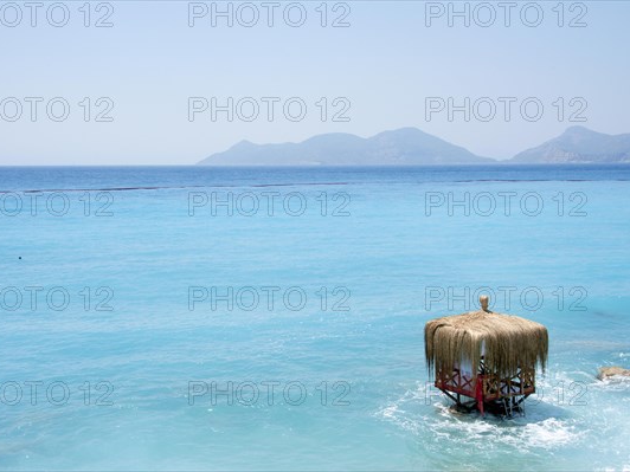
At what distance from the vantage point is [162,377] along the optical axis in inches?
703

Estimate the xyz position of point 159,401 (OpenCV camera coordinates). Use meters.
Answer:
(-3.96, 4.21, 16.25)

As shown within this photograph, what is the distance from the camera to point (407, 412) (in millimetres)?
15359

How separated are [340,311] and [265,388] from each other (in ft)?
26.1

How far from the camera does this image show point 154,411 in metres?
15.7

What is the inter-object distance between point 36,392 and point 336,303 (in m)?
12.4

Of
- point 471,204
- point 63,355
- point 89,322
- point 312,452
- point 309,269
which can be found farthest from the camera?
point 471,204

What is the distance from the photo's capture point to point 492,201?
255 feet

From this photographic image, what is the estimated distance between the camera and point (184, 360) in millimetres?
19296

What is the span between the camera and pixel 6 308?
24.8 meters

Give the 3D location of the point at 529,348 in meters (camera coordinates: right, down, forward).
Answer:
(4.62, 2.42, 13.90)

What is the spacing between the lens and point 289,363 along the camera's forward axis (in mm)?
18943

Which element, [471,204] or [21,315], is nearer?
[21,315]

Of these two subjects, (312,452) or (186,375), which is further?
(186,375)

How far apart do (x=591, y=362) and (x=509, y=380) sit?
599 cm

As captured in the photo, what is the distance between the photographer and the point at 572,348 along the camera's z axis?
20.1 metres

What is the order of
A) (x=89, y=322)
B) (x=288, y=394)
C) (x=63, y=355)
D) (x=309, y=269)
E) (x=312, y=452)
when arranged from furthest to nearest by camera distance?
(x=309, y=269) > (x=89, y=322) > (x=63, y=355) > (x=288, y=394) > (x=312, y=452)

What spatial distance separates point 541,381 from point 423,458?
5436mm

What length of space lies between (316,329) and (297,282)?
25.6 feet

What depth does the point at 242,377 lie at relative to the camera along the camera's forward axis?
58.5 ft

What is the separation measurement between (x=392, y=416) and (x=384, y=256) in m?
22.3

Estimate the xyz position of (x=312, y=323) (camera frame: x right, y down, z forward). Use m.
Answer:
(-0.11, 3.16, 23.11)
